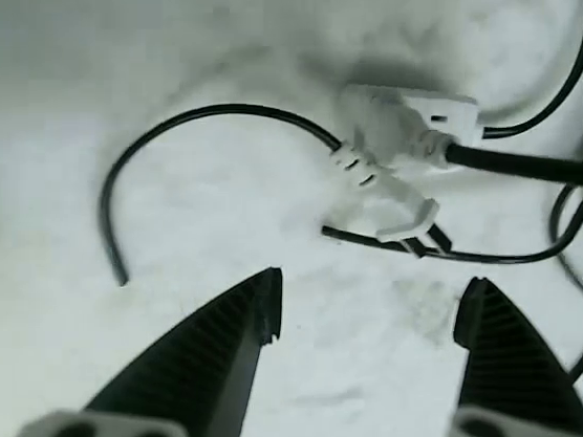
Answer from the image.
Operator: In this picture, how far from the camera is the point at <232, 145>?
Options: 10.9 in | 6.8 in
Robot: 6.8 in
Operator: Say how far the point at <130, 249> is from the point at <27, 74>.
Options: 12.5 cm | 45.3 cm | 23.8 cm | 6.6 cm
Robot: 6.6 cm
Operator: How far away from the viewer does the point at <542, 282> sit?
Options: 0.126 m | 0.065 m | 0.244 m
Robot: 0.244 m
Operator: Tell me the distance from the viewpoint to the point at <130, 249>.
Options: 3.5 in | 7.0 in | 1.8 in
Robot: 7.0 in
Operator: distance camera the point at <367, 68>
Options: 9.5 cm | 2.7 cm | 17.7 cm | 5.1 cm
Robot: 17.7 cm
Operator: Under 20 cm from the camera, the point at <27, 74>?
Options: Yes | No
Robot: Yes
